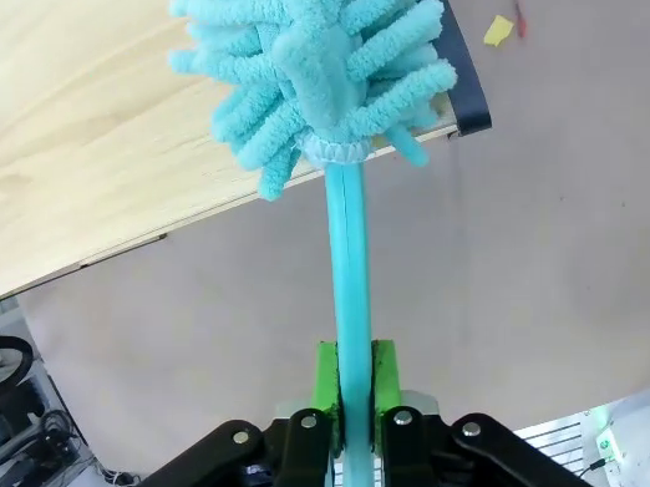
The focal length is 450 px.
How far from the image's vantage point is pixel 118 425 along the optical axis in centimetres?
78.0

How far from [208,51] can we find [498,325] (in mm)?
472

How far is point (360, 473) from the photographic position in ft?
0.39

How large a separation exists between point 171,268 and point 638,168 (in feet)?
2.03

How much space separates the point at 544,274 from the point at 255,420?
459mm

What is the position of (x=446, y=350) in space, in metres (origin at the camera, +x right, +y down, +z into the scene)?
(0.146, 0.129, 0.525)

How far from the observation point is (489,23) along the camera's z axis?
0.42 meters

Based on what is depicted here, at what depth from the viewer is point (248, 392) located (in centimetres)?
64.3

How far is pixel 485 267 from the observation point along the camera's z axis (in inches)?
19.19

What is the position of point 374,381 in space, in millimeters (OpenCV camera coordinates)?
(14, 40, 126)

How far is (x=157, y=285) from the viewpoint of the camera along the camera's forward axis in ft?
2.15

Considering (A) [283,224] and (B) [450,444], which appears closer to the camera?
(B) [450,444]

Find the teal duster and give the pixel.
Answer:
(308, 40)

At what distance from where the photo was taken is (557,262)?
1.501ft

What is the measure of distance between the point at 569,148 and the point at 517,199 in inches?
3.17

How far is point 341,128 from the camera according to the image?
0.12 m

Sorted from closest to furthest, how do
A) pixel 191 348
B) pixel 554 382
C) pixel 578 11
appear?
pixel 578 11
pixel 554 382
pixel 191 348

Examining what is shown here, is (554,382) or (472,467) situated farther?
(554,382)
